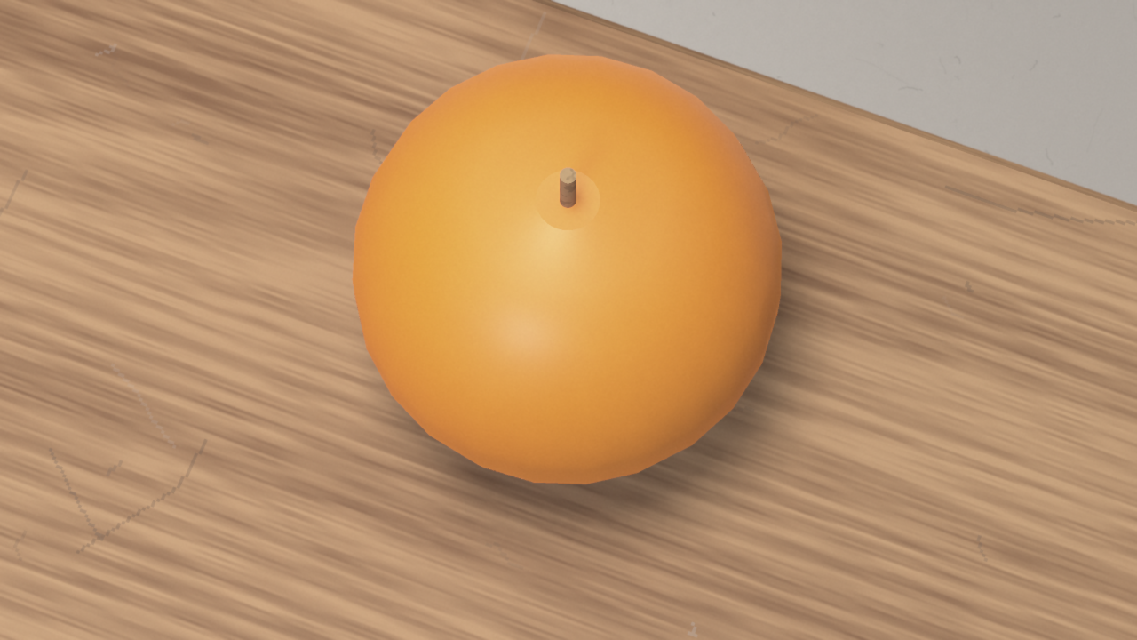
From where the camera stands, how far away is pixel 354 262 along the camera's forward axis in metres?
0.596

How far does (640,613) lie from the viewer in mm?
615

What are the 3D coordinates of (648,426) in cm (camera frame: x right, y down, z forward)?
(1.2, 1.6, 58.1)

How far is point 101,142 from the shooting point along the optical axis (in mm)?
641

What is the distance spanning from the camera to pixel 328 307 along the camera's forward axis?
2.072 ft

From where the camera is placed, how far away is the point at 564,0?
1312 millimetres

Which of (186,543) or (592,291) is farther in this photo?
(186,543)

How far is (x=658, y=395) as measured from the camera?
0.578m

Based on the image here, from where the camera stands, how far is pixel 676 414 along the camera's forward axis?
58.2cm

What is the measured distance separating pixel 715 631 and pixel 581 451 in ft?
0.159

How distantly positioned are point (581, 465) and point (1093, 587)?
0.090m

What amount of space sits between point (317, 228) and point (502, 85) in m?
0.062

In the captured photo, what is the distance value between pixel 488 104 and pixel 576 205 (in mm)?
23

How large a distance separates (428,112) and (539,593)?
81 millimetres

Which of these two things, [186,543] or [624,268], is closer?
[624,268]

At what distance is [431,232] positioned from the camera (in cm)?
57.6

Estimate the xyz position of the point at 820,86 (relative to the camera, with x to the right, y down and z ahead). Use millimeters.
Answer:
(85, -79, 1303)

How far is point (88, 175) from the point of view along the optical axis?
2.096ft

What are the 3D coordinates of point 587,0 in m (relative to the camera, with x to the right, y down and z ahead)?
(0.007, -0.109, 1.313)

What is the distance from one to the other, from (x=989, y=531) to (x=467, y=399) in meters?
0.095
